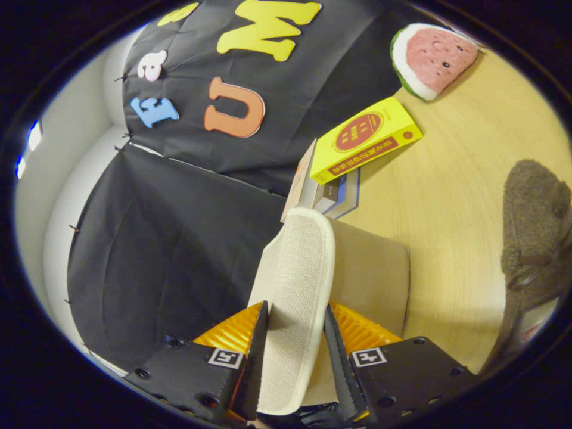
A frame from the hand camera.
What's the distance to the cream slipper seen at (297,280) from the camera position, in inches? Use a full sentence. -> Looking through the camera, the cream slipper seen at (297,280) is about 5.1 inches away.
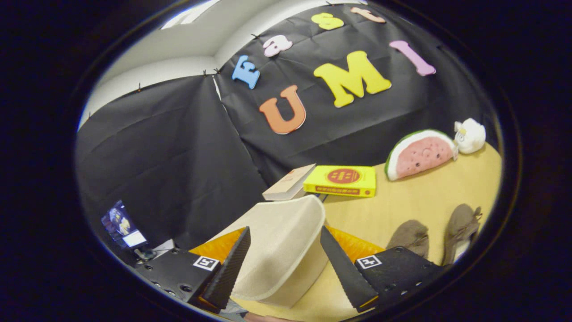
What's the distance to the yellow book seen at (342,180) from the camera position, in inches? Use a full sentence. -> Looking through the camera, the yellow book seen at (342,180) is about 19.1 inches away.
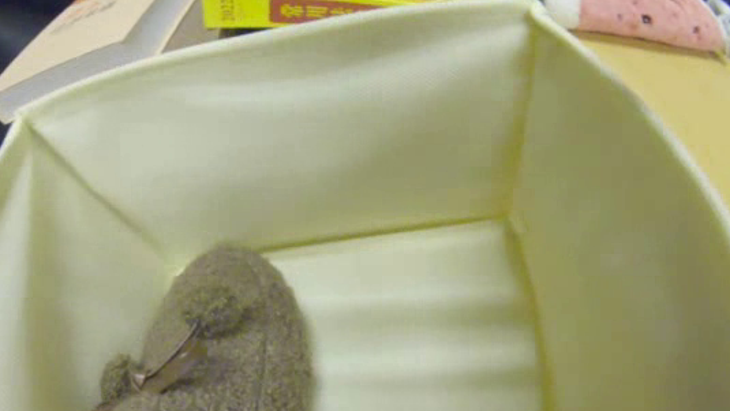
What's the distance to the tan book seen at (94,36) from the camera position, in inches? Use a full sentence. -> Looking through the camera, the tan book seen at (94,36) is about 11.3 inches away.
